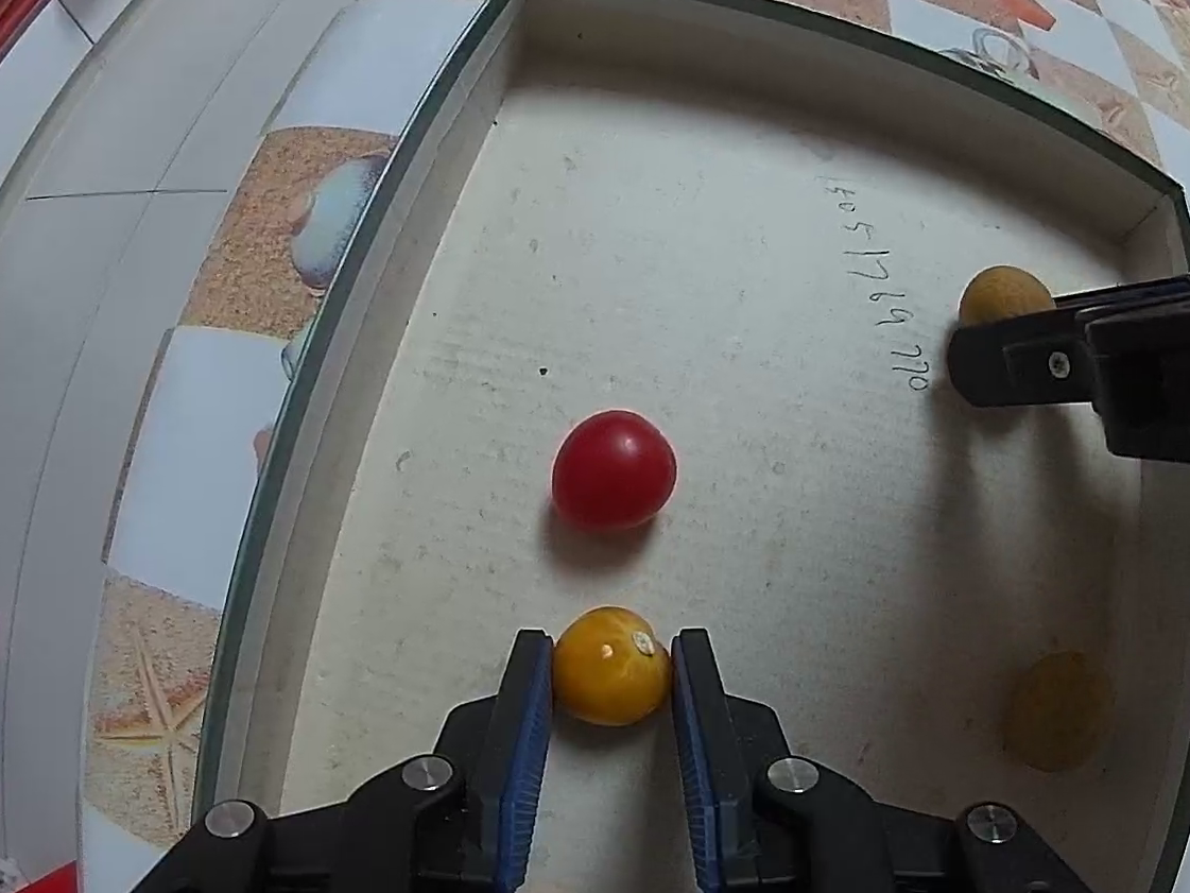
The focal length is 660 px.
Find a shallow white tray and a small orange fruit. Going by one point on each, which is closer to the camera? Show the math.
Shallow white tray: pixel (1152, 223), depth ≈ 14.5 cm
Small orange fruit: pixel (611, 666), depth ≈ 11.3 cm
Compare the depths: 11.3 < 14.5
Closer: small orange fruit
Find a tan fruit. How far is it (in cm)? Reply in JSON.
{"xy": [1057, 708], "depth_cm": 11.2}
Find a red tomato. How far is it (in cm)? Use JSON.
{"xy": [611, 467], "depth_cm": 12.0}
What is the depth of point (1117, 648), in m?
0.134
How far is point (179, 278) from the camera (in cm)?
76.7
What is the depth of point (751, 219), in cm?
15.3
